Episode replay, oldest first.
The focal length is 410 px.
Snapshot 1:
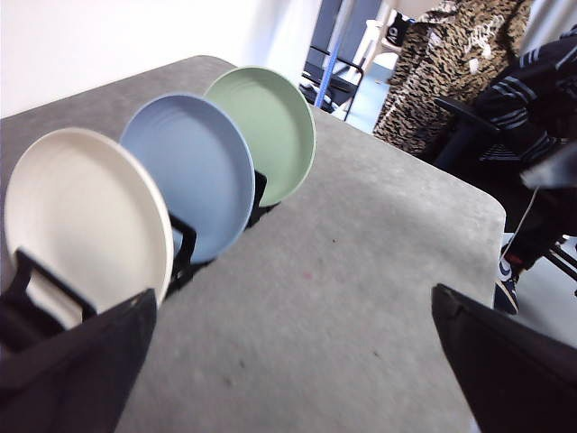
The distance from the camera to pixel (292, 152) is 0.59 m.
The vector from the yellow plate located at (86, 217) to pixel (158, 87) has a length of 0.50 m.
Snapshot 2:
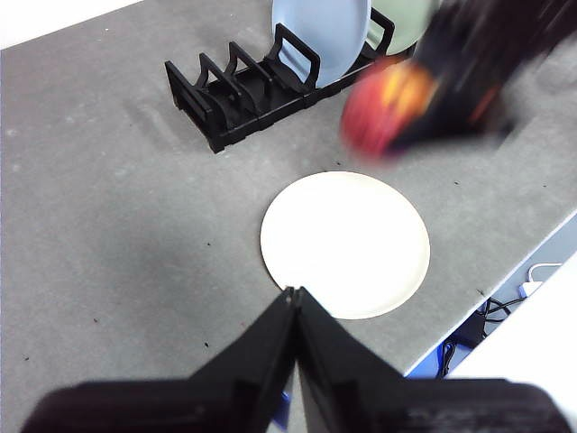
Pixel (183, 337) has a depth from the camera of 0.44 m.
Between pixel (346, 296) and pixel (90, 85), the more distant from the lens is pixel (90, 85).
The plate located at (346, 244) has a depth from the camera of 0.50 m.
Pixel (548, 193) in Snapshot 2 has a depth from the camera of 0.57 m.
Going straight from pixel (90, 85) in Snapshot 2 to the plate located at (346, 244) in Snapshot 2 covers 0.48 m.
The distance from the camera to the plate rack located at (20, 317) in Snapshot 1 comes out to 0.40 m.
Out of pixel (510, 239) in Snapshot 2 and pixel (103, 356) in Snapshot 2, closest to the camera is pixel (103, 356) in Snapshot 2.
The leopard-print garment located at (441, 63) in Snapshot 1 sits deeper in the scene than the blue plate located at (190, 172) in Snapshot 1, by 0.97 m.
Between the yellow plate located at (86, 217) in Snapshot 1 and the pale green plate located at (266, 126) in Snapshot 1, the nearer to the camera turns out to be the yellow plate.
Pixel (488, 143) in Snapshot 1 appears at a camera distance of 1.37 m.
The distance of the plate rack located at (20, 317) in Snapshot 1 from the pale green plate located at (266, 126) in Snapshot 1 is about 0.38 m.
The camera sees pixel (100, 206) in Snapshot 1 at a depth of 0.41 m.
